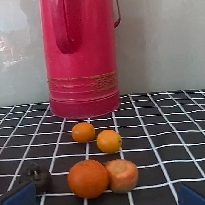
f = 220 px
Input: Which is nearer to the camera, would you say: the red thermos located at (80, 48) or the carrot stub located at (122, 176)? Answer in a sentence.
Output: Looking at the red thermos located at (80, 48) and the carrot stub located at (122, 176), the camera sits closer to the carrot stub.
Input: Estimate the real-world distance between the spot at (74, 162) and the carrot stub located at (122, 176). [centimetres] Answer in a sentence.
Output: The straight-line distance between the spot at (74, 162) and the carrot stub located at (122, 176) is 8.6 centimetres.
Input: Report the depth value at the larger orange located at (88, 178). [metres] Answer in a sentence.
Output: The estimated depth of the larger orange located at (88, 178) from the camera is 0.202 metres.
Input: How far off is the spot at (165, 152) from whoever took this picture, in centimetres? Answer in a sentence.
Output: Relative to the camera, the spot at (165, 152) sits at a depth of 28.1 centimetres.
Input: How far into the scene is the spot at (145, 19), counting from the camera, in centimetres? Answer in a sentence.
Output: Seen from the camera, the spot at (145, 19) lies at a depth of 50.5 centimetres.
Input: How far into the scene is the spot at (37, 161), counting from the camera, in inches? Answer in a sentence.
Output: In this image, the depth of the spot at (37, 161) is roughly 11.2 inches.
